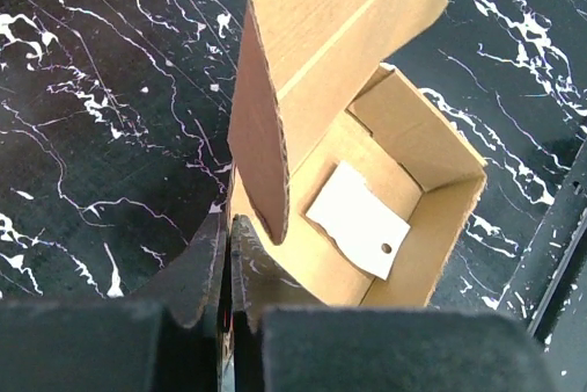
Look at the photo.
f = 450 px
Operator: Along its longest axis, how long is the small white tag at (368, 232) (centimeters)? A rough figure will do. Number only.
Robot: 7
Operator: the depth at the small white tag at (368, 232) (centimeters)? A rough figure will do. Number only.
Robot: 30
